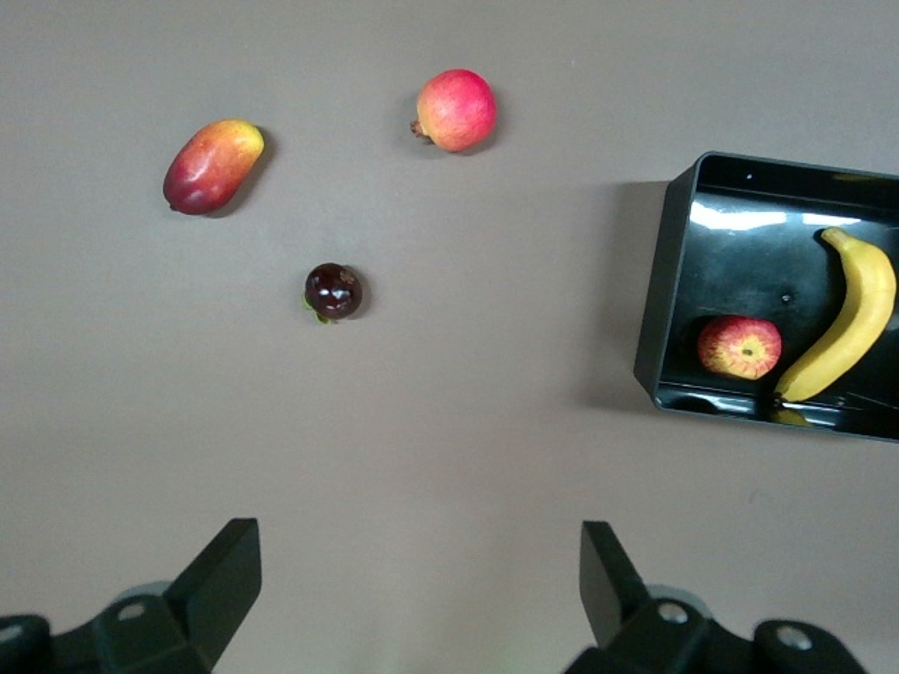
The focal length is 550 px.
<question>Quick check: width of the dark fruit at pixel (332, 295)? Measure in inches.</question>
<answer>2.3 inches</answer>
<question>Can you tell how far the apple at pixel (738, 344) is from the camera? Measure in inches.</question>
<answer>21.4 inches</answer>
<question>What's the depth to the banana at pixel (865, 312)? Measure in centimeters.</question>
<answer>55.6 centimeters</answer>
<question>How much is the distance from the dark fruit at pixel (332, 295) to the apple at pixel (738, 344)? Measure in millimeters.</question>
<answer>416 millimeters</answer>
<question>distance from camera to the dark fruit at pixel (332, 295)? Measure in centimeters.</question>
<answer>56.8 centimeters</answer>
